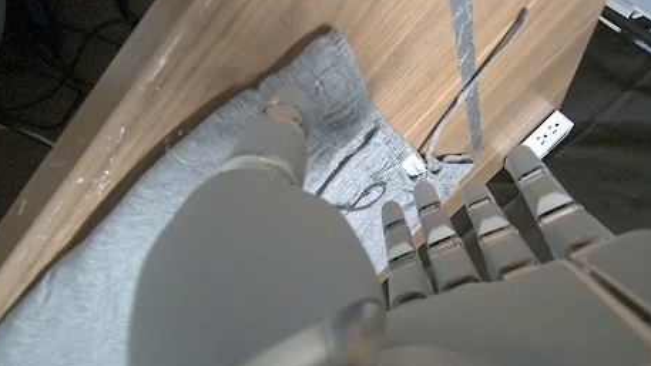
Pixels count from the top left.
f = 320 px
The actual distance between the spot at pixel (614, 133) and the spot at pixel (608, 39) is close to seven inches.
When the spot at pixel (614, 133) and the spot at pixel (56, 322) are compared by camera distance, the farther is the spot at pixel (614, 133).
The camera is separated from the spot at pixel (506, 134) by twenty-one inches.
As the crow flies, the spot at pixel (506, 134) to the spot at pixel (131, 231) is twenty-two inches.
Between the spot at pixel (131, 124) and the spot at pixel (608, 39), the nearer to the camera turns out to be the spot at pixel (131, 124).
